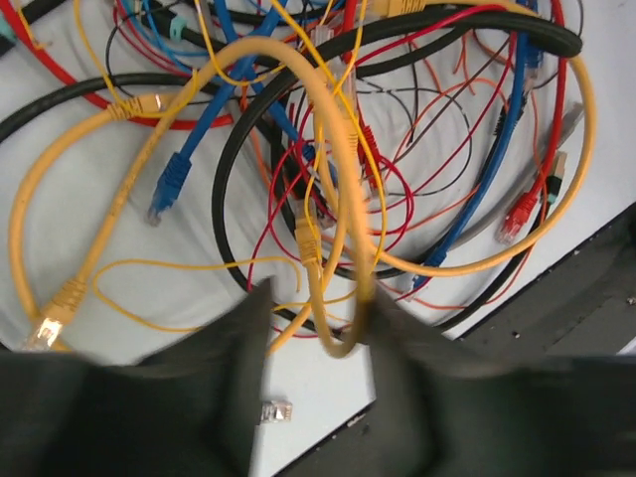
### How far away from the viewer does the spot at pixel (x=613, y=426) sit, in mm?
Roughly 30 mm from the viewpoint.

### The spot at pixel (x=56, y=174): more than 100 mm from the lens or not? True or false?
true

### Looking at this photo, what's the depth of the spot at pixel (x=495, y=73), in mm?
285 mm from the camera.

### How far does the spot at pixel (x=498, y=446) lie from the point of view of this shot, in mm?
I'd estimate 41 mm.

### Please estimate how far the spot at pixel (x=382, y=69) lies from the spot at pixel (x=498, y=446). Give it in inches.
Somewhere around 8.6 in.

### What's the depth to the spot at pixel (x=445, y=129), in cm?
Close to 27.9 cm.

